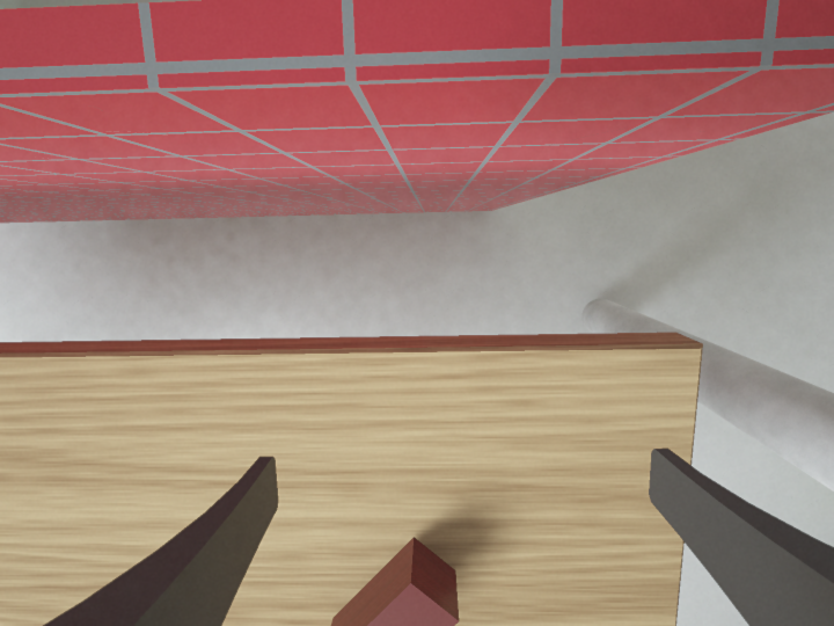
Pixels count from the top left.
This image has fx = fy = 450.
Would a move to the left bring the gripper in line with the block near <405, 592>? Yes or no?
Yes

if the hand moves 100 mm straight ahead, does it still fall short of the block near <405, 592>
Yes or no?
No

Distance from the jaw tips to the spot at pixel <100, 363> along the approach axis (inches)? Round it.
5

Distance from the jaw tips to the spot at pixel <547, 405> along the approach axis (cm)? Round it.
11

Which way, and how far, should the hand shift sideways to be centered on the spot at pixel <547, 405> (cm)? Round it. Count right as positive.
5

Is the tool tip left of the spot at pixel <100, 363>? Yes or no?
No

